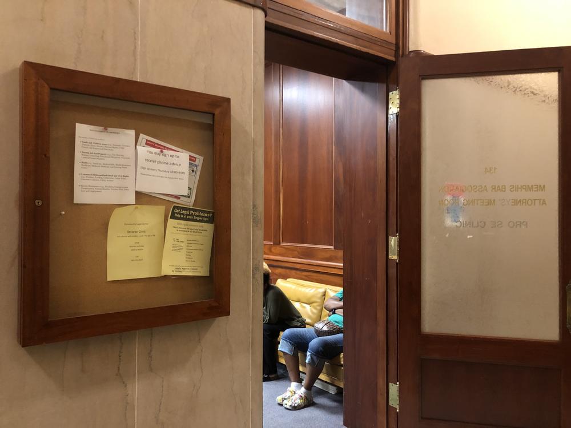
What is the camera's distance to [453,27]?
7.61 feet

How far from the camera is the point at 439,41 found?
2.27m

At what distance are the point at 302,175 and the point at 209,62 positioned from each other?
11.2 feet

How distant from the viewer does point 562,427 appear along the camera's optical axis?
6.06ft

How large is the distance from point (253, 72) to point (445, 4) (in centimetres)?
143

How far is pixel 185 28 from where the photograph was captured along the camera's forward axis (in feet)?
4.09

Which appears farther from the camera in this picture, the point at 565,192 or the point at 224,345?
the point at 565,192

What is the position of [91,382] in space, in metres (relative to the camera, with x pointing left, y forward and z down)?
(0.48, 1.09, 0.42)

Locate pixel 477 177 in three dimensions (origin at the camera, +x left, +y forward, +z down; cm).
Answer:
(-84, 193, -16)

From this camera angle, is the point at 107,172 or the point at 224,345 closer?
the point at 107,172

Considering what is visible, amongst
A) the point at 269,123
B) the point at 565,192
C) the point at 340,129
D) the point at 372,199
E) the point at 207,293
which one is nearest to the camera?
the point at 207,293

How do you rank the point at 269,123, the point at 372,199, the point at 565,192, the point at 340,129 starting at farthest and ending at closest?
the point at 269,123
the point at 340,129
the point at 372,199
the point at 565,192

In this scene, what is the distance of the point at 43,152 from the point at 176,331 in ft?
1.90

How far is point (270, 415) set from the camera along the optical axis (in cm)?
309

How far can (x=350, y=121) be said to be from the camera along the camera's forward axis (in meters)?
2.46

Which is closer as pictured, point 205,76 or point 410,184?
point 205,76

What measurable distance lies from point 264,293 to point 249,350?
260 cm

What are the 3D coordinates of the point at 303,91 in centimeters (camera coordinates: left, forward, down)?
(-19, 473, -131)

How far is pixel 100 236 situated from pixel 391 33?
5.61ft

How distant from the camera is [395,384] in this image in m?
2.16

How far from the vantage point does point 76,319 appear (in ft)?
3.40

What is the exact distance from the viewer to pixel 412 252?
196 cm

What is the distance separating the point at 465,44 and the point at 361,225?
3.65ft
